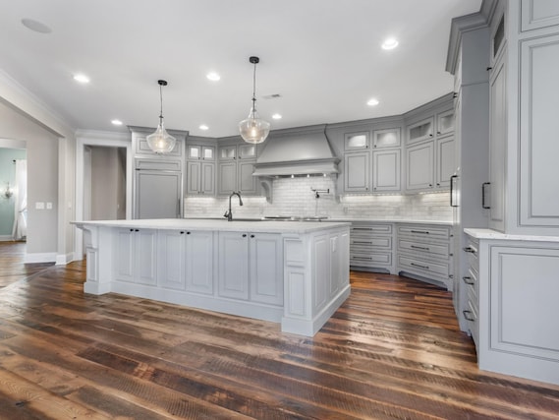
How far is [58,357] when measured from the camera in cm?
214

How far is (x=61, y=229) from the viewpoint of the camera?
5.81 m

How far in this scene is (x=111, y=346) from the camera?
2.29 m

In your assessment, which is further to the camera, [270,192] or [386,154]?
[270,192]

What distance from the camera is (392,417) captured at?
145cm

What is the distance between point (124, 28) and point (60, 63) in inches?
50.9

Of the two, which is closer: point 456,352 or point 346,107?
point 456,352

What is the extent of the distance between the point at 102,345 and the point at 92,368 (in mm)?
357

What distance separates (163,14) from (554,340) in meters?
3.68

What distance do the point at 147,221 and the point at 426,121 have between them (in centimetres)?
438

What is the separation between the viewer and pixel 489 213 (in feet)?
7.61

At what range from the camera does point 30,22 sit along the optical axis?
2662 mm

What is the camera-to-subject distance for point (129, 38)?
286cm

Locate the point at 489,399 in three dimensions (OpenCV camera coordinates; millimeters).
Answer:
(1168, 1051, 1565)

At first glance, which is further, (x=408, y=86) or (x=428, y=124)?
(x=428, y=124)

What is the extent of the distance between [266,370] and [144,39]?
311 centimetres

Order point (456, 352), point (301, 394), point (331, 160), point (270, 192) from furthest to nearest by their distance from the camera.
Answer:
point (270, 192) > point (331, 160) > point (456, 352) > point (301, 394)

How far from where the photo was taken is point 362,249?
5.11 m

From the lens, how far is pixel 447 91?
3996 millimetres

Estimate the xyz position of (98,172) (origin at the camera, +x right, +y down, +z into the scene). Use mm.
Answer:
(-4376, -909, 7247)

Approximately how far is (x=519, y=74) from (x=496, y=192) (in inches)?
31.7

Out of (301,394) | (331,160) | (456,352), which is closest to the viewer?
(301,394)

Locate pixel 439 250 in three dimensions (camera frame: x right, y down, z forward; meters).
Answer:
(2.25, 0.56, 3.99)
